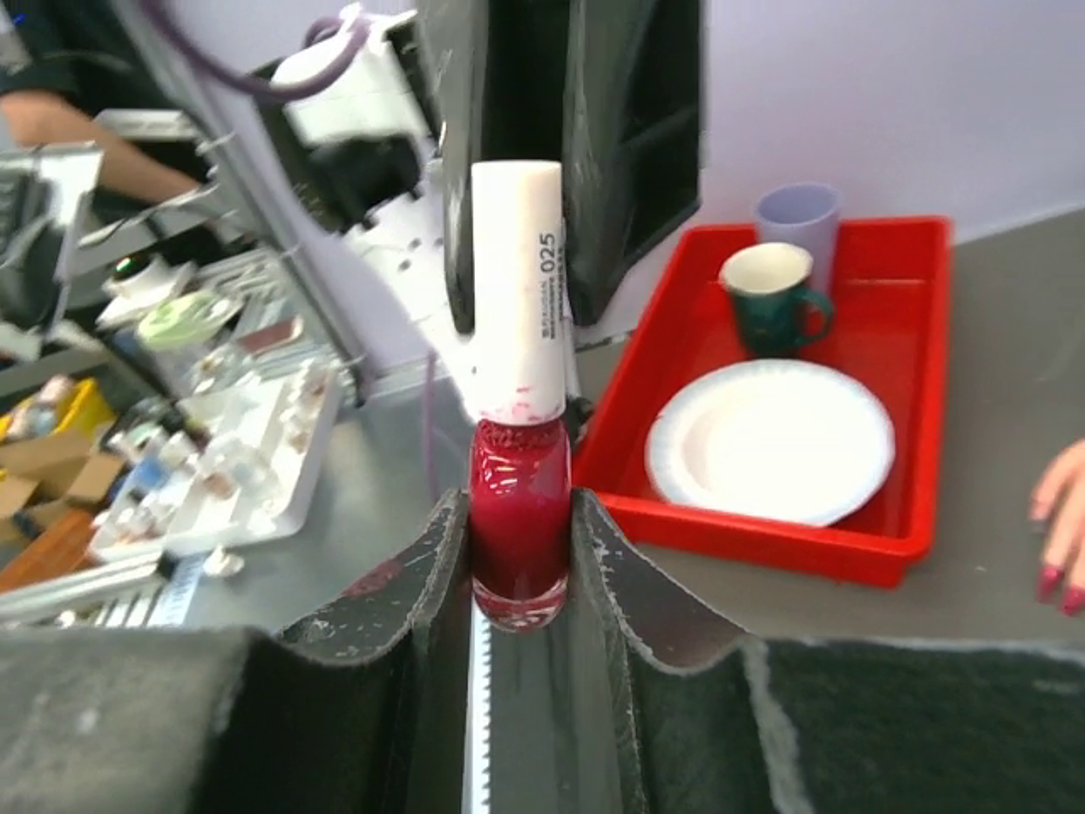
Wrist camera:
### Which of the dark green mug or the white cap @ <517, 346> would a ball rolled straight from the camera at constant speed take longer to hit, if aimed at each in turn?
1: the dark green mug
2: the white cap
1

### A person stands across from the camera looking straight at it. To that person, is the bottle @ <517, 487> on the right or left side of the dark green mug?
1: right
2: left
1

### In photo terms, if a rope tied to the dark green mug is pulled rightwards, does the dark green mug move toward the centre or away from the centre?
1: away from the centre
2: toward the centre
1

### Should I tell someone to clear more table space for the white cap @ <517, 346> than for the dark green mug?
1: no
2: yes
1

### If they were exactly equal in size, which would fill more of the frame: the bottle @ <517, 487> or the dark green mug?
1: the dark green mug
2: the bottle
2

### Counting pixel rows from the top of the image, which of the white cap @ <517, 346> or the bottle @ <517, 487> has the lower row index?
1: the white cap
2: the bottle
1

